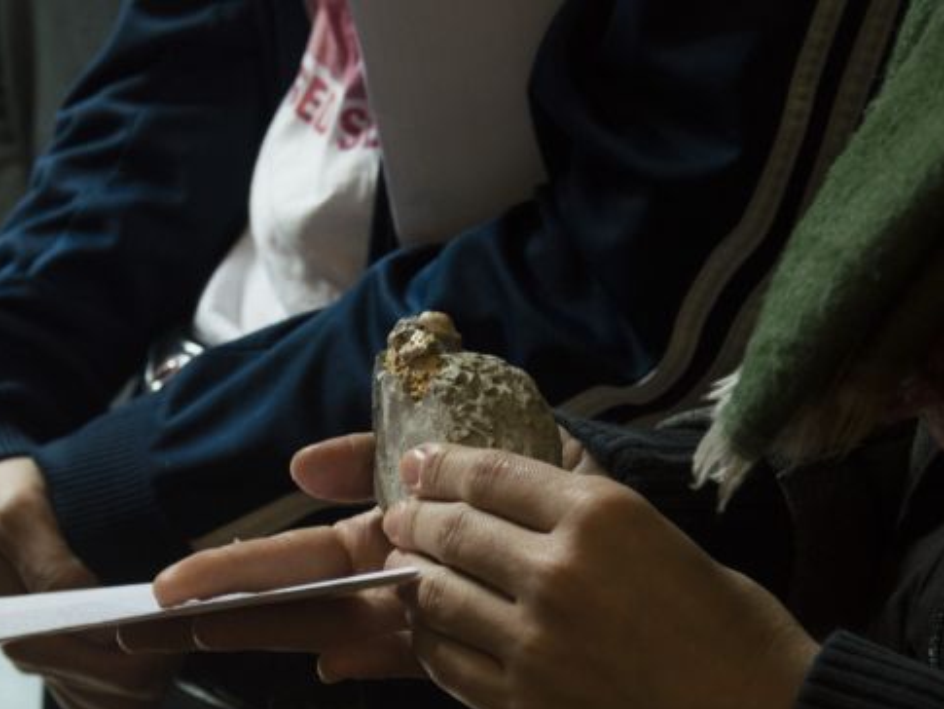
Q: Quick check: the grey stone object at pixel <450, 400> wider than 140 millimetres?
A: no
